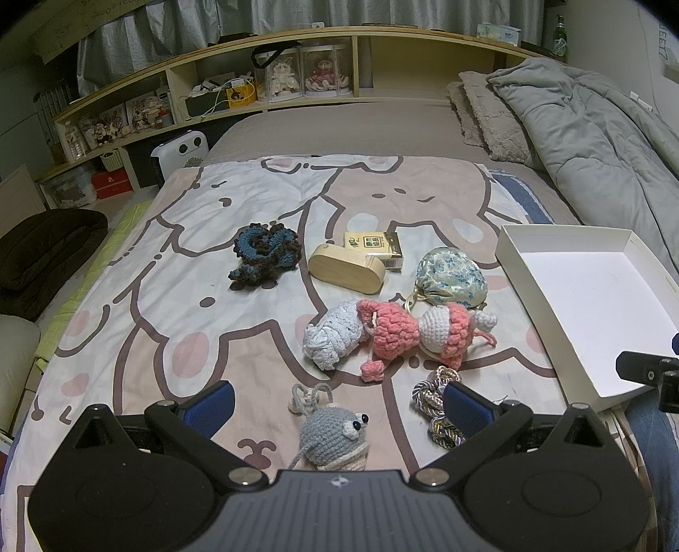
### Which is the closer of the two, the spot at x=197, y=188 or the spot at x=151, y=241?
The spot at x=151, y=241

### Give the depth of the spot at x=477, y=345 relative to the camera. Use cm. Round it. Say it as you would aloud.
Thirty-three centimetres

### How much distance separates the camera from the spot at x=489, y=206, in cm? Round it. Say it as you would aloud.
Fifty centimetres

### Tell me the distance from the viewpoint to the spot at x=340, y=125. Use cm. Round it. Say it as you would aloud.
Eighty-two centimetres

